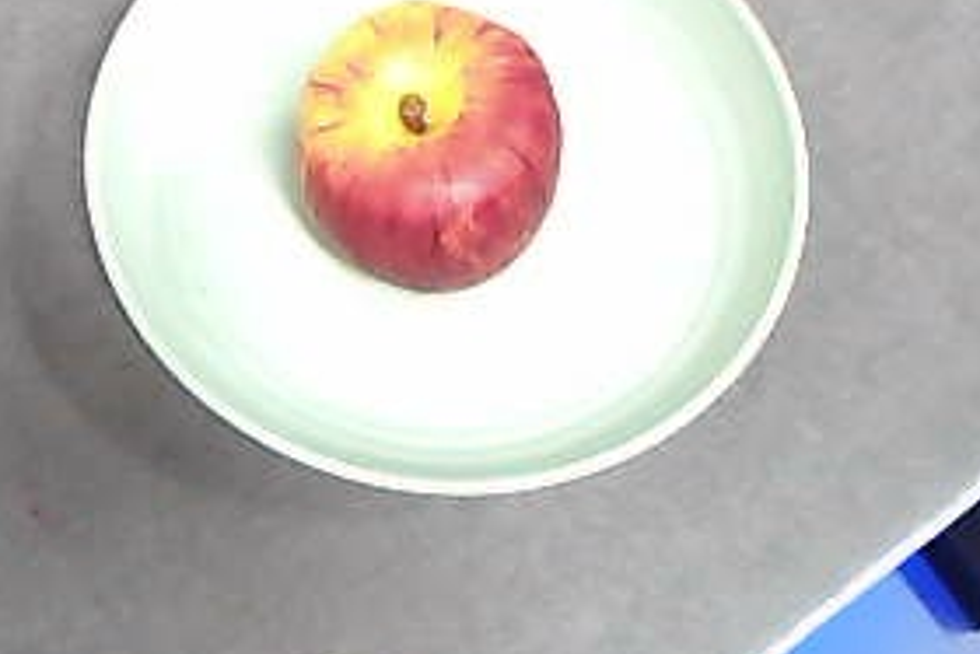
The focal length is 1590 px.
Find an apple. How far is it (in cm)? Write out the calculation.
Location: (432, 117)
Edge pixels: (428, 1), (428, 288)
Span in pixels = 288 - 1 = 287 px
Physical span ≈ 7.5 cm
Distance from the camera = focal length * physical span / span in pixels = 1590 * 7.5 / 287 = 41.6 cm
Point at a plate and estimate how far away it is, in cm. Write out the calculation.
Location: (533, 379)
Edge pixels: (85, 174), (806, 174)
Span in pixels = 806 - 85 = 721 px
Physical span ≈ 20.1 cm
Distance from the camera = focal length * physical span / span in pixels = 1590 * 20.1 / 721 = 44.3 cm
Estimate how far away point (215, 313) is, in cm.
44.1
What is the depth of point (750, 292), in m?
0.439
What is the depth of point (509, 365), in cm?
43.7
